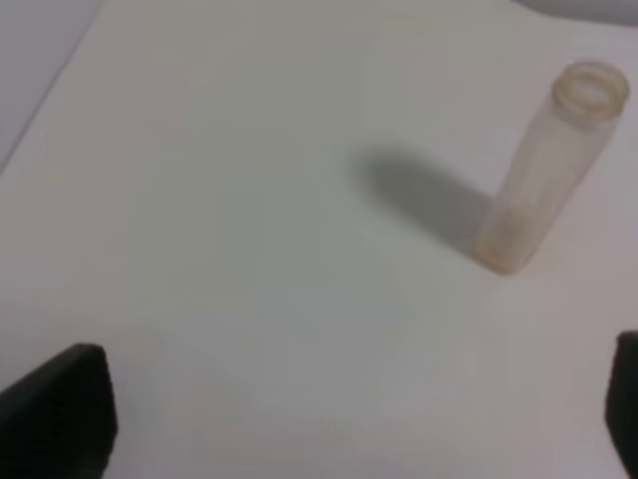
Question: Please compute the straight-line distance between the point at (314, 362) and the point at (331, 376). (Unit: centimetres)
Answer: Between the point at (314, 362) and the point at (331, 376), the distance is 1.2 cm.

Question: please estimate depth for the point at (192, 129)
(Unit: centimetres)
Answer: In this image, the depth of the point at (192, 129) is roughly 44.8 cm.

Question: From where this photo was taken, how far away is the point at (203, 315)? (Unit: centimetres)
Answer: From where the picture was taken, the point at (203, 315) is about 34.9 cm away.

Question: What's the distance between the point at (203, 315) and the point at (192, 129)? (Unit: centimetres)
Answer: The Euclidean distance from the point at (203, 315) to the point at (192, 129) measures 16.2 cm.

Question: Which of the two, the point at (331, 376) or the point at (344, 27), is further from the camera?
Answer: Of the point at (331, 376) and the point at (344, 27), the one with the larger depth is the point at (344, 27).

